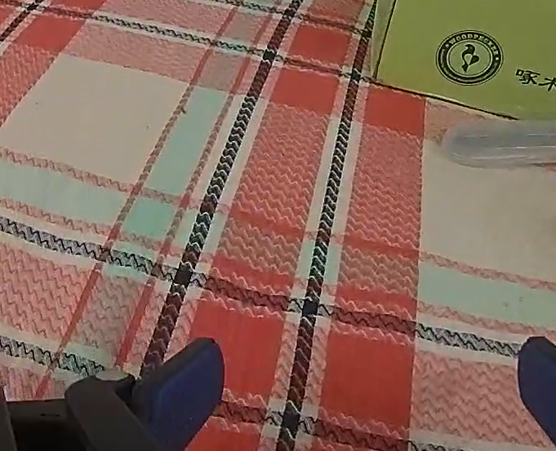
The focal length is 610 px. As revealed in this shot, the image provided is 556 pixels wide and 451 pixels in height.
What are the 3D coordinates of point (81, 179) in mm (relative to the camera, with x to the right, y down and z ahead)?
(-86, -19, 255)

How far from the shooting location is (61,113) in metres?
0.281

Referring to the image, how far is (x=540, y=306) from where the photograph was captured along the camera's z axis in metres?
0.239

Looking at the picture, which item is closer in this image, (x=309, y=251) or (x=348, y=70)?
(x=309, y=251)

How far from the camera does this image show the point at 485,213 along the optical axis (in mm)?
274

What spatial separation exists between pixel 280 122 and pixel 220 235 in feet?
0.261

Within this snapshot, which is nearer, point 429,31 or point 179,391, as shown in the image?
point 179,391

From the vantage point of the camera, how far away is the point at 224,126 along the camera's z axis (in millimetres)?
291

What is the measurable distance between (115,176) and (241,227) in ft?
0.202

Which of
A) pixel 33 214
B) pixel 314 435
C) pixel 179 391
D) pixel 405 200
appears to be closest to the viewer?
pixel 179 391

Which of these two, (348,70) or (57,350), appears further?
(348,70)

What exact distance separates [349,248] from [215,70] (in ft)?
0.434

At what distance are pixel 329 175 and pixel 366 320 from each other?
78 millimetres

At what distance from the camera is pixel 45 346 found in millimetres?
201

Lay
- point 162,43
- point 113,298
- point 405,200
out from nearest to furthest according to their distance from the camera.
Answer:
point 113,298, point 405,200, point 162,43

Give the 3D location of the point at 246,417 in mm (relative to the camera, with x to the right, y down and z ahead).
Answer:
(-11, 64, 194)

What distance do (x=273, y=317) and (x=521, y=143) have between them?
6.33 inches

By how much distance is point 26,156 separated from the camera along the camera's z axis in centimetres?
25.9

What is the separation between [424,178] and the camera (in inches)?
11.21

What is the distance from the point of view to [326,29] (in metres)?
0.362

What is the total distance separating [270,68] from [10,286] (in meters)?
0.185

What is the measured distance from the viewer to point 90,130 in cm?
27.6

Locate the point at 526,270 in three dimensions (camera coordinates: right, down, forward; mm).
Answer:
(109, 21, 253)
